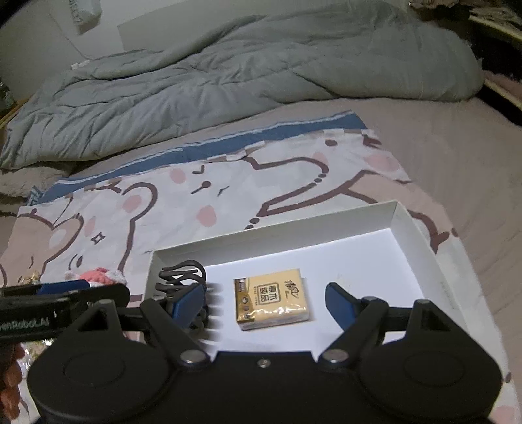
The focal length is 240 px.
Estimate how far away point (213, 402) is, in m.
0.040
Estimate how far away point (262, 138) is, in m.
0.486
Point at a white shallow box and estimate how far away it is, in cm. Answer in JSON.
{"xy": [372, 249], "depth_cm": 28.8}
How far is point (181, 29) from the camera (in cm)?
74.1
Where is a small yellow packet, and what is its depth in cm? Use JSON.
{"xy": [269, 299], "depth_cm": 24.0}
